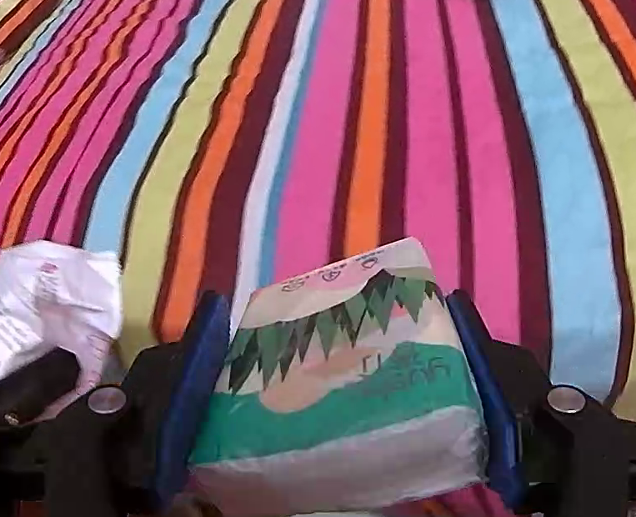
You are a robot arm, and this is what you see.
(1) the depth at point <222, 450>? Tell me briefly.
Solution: 88 millimetres.
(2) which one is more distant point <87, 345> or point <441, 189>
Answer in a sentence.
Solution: The more distant is point <441, 189>.
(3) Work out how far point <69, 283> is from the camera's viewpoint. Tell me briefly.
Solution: Approximately 180 millimetres.
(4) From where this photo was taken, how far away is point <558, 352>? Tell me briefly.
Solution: Estimated at 207 millimetres.
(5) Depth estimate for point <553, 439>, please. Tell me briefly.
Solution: Depth: 72 millimetres.
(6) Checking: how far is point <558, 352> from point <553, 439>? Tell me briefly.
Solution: roughly 153 millimetres
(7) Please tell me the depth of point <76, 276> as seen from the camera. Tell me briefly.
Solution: Maybe 183 millimetres.
